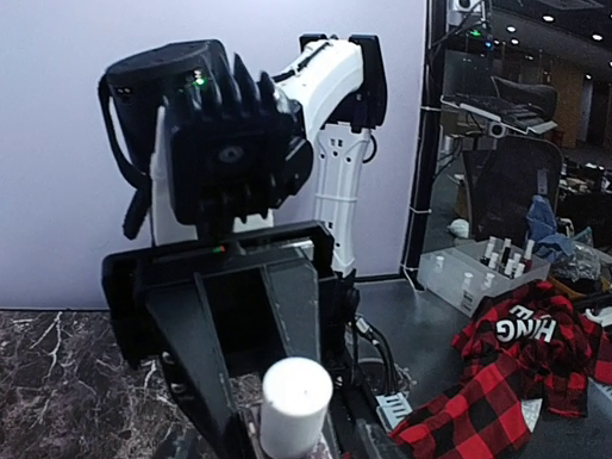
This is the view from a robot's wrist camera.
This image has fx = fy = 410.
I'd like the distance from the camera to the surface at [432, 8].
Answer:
65.8cm
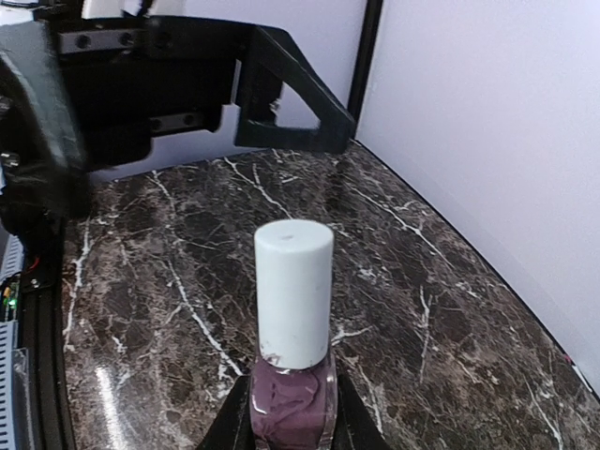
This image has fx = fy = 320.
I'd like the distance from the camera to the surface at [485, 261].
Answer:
56.9cm
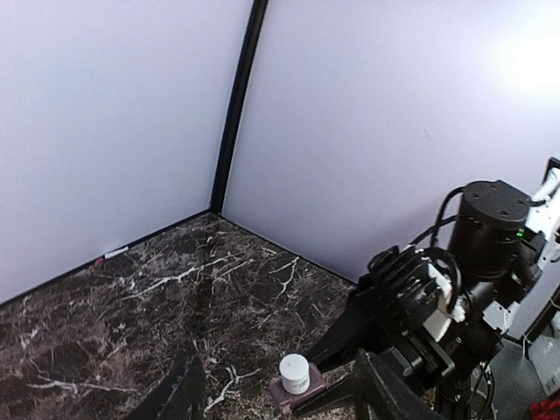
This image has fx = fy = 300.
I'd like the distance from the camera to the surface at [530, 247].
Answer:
22.3cm
